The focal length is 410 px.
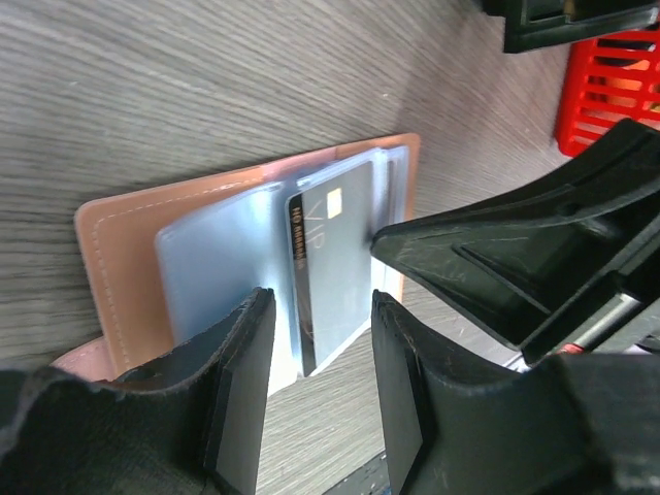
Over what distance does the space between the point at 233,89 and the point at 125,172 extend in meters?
0.042

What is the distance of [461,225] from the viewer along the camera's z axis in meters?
0.169

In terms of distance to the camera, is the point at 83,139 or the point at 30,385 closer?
the point at 30,385

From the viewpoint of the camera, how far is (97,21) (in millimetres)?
93

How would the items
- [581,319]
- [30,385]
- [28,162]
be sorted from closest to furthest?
[30,385] < [28,162] < [581,319]

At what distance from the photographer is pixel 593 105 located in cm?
36.3

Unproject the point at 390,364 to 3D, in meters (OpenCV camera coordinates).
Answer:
(0.015, 0.029, 0.103)

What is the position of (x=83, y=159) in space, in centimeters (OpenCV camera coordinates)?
(-6.2, -2.3, 10.0)

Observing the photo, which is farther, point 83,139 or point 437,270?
point 437,270

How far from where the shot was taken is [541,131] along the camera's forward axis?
1.237 feet

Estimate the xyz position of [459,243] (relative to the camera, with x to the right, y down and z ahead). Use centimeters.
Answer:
(5.5, -0.2, 17.5)

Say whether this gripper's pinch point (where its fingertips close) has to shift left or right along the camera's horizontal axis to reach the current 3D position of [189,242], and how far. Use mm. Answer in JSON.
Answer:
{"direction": "left", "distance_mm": 40}

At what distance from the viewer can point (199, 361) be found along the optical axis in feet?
0.272

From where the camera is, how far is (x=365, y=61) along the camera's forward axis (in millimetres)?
165

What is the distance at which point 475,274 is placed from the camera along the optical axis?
0.180 meters

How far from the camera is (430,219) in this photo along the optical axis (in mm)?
180

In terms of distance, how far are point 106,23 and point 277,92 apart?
5.6cm

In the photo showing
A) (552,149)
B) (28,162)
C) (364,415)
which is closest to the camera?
(28,162)

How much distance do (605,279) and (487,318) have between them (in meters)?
0.050

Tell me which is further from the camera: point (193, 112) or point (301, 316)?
point (301, 316)

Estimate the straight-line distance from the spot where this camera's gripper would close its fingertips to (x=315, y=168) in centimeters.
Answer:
5.1

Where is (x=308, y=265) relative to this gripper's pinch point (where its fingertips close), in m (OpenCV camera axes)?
(-0.005, -0.012, 0.010)

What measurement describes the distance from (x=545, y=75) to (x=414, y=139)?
20.0cm

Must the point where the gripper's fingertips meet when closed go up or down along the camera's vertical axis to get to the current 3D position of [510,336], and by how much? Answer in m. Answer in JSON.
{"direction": "down", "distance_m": 0.021}

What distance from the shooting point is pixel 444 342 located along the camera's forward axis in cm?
9.2
